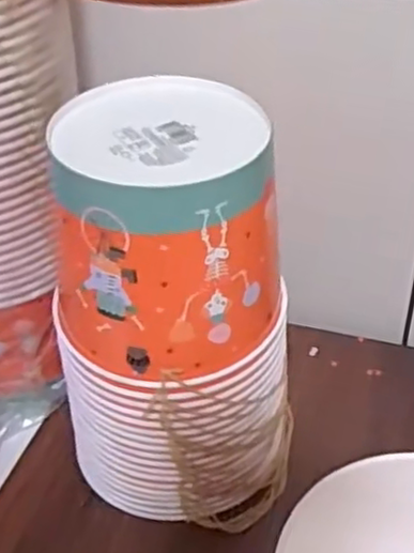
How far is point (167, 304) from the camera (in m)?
0.43
